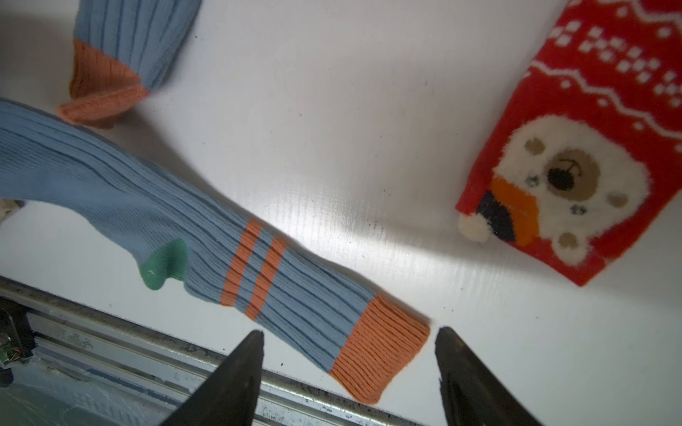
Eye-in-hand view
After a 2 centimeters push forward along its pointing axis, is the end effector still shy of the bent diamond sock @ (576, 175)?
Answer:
yes
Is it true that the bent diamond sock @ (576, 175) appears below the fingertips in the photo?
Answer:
no
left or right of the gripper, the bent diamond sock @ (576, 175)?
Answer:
right
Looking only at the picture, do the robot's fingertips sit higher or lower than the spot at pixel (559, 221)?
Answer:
lower
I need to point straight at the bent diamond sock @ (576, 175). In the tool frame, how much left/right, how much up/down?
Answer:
10.2 centimeters right, 5.4 centimeters up
